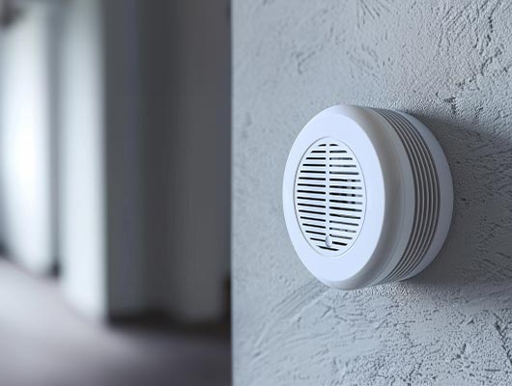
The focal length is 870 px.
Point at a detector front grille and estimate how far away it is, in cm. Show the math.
Pixel: (329, 197)
Edge pixels: (327, 138), (331, 256)
Apparent span = √((331 - 327)² + (256 - 138)²) = 118 px
Actual span ≈ 6.9 cm
Depth = focal length × actual span / apparent span = 870 × 6.9 / 118 = 50.9 cm
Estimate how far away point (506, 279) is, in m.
0.479
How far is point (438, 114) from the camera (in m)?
0.509
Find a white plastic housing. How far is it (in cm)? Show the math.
Pixel: (366, 196)
Edge pixels: (362, 107), (370, 285)
Apparent span = √((370 - 362)² + (285 - 107)²) = 178 px
Actual span ≈ 10.1 cm
Depth = focal length × actual span / apparent span = 870 × 10.1 / 178 = 49.4 cm
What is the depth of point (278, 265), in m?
0.632
